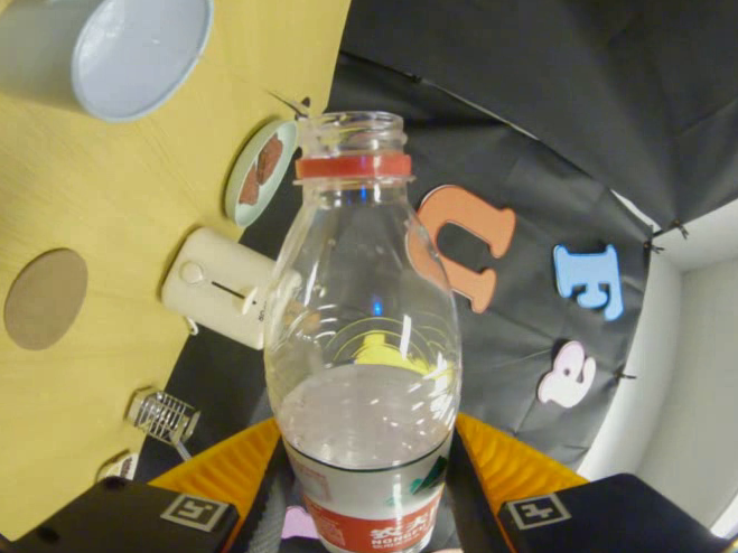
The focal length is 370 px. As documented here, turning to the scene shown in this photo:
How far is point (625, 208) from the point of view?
4.202 feet

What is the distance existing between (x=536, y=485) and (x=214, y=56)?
44.5 cm

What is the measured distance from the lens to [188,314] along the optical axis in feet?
1.477

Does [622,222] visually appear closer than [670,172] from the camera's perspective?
No

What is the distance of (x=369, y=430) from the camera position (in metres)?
0.090

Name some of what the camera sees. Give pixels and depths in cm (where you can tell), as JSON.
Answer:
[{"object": "white cup", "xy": [104, 40]}, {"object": "round brown coaster", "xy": [45, 297]}, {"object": "clear plastic bottle", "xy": [364, 331]}, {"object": "small plate", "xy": [261, 171], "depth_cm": 58.3}]

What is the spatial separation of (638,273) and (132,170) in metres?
1.767

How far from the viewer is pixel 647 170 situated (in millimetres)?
1030

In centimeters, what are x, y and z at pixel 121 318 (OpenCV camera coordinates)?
(-29.7, 6.0, 36.7)

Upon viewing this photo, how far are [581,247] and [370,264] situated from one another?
135.2 centimetres

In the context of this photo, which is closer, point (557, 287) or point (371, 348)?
point (371, 348)

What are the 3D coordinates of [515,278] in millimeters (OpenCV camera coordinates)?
(444, 8, 1052)

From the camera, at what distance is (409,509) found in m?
0.099

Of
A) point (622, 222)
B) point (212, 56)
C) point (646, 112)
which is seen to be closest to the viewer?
point (212, 56)

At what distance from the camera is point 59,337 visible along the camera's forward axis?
25.4 centimetres

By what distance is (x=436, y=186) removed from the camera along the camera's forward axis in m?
0.985

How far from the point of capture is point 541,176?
1.106 m

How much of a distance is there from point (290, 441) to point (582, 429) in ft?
4.824
